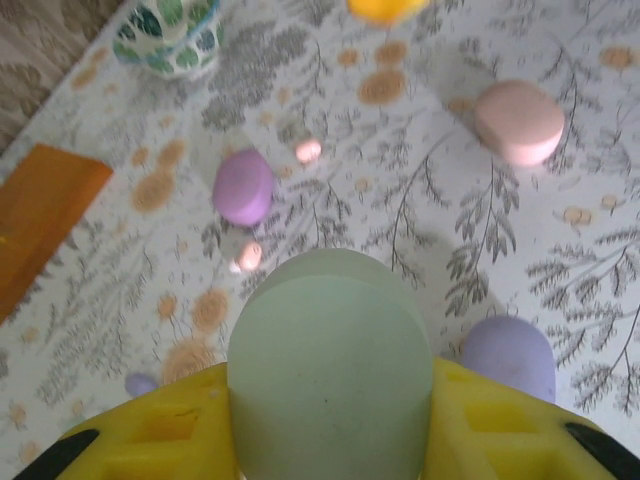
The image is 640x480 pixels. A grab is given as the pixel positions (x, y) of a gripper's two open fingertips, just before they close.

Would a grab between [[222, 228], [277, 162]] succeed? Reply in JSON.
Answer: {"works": true}

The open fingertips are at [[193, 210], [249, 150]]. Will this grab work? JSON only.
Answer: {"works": false, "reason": "slips"}

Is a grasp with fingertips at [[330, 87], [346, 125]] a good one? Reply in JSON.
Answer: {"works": false, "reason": "misses"}

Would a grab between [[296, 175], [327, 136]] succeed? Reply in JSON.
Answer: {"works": true}

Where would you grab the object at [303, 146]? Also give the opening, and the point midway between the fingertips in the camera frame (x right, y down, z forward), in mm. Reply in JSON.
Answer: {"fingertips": [[299, 171], [321, 139]], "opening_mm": 33, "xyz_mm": [-10, -67, 306]}

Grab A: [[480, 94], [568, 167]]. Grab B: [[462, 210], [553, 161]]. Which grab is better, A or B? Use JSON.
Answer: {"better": "A", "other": "finger_hits_object"}

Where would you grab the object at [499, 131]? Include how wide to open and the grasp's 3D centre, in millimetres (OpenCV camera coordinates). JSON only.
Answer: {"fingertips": [[470, 100], [561, 171]], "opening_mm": 83, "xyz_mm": [124, -71, 255]}

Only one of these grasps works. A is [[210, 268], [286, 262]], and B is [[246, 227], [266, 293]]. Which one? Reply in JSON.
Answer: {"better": "A", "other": "blocked"}

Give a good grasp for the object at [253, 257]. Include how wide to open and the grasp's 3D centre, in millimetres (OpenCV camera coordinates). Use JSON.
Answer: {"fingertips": [[240, 244], [258, 282]], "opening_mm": 37, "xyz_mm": [-53, 16, 277]}

